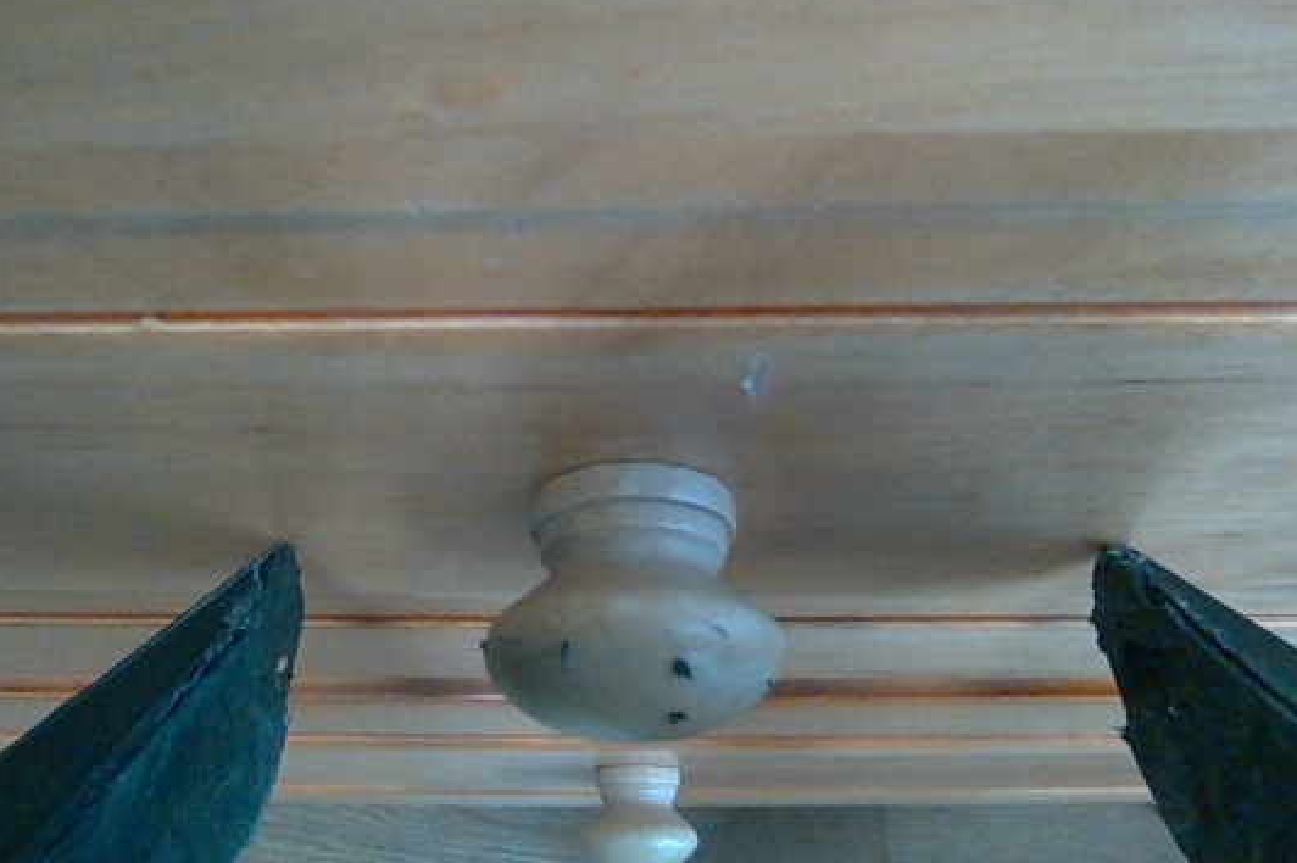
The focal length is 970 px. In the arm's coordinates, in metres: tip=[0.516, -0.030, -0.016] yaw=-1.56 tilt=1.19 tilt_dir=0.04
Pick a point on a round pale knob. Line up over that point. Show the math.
Round pale knob: at (639, 837)
Where the gripper would land: (676, 566)
Error right in the image ≈ -0.008 m
Error up in the image ≈ 0.000 m
Image right, in the arm's axes = (cos(yaw), sin(yaw)) = (cos(-1.56), sin(-1.56)) = (0.011, -1.000)
Image up, in the arm's axes = (-sin(yaw), cos(yaw)) = (1.000, 0.011)
Move = error right × image right + error up × image up = -0.008 × (0.011, -1.000) + 0.000 × (1.000, 0.011) = (0.000, 0.008) m
New position = tip + move = (0.516, -0.030) + (0.000, 0.008) = (0.516, -0.022) m
Length of the move = √(0.000² + 0.008²) = 0.008 m
Already lined up (within 0.02 m)? 0.008 < 0.02, so yes
